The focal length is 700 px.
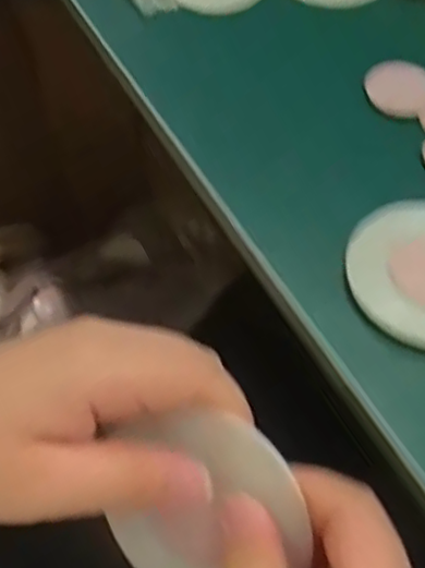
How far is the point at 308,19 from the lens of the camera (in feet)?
1.643

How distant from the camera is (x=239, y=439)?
264 mm

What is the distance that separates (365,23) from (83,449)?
0.376 meters

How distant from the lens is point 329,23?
49.8 cm

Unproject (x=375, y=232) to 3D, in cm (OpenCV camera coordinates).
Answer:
(8.8, -2.9, 39.1)

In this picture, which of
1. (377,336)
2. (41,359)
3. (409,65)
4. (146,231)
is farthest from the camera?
(146,231)

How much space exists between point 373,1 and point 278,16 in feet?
0.229

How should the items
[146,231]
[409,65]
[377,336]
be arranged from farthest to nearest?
1. [146,231]
2. [409,65]
3. [377,336]

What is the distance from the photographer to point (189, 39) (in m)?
0.491

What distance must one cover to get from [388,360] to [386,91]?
18.8cm

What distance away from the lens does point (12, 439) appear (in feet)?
0.823

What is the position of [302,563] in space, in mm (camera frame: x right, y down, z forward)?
(31, 98, 262)

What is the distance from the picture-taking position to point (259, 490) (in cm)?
26.2

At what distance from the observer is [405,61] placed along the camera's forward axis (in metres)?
0.472

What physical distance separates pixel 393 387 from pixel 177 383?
142 millimetres

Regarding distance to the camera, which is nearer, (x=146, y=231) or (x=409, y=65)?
(x=409, y=65)

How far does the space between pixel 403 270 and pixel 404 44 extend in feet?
0.623

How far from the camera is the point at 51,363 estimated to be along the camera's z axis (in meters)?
0.254

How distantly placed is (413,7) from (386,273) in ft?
0.775

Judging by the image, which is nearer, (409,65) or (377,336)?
(377,336)

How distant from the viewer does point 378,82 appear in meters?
0.460

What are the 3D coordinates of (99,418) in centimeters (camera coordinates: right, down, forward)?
(-4.1, 4.8, 25.6)
